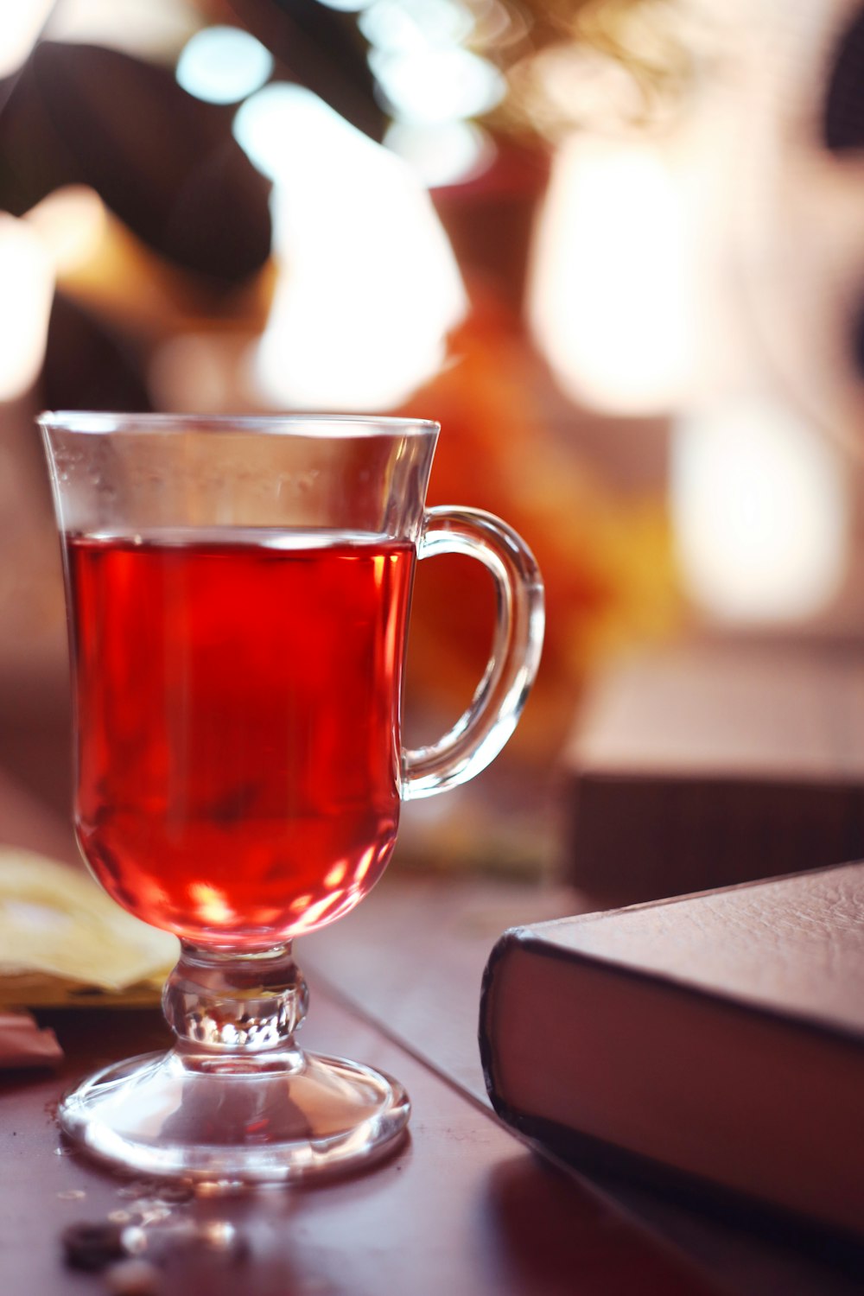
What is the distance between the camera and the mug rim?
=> Approx. 41.8 cm
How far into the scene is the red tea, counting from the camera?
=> Approx. 42.6 cm
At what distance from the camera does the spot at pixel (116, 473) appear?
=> Approx. 42.9 cm
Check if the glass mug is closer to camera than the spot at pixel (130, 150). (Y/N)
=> Y
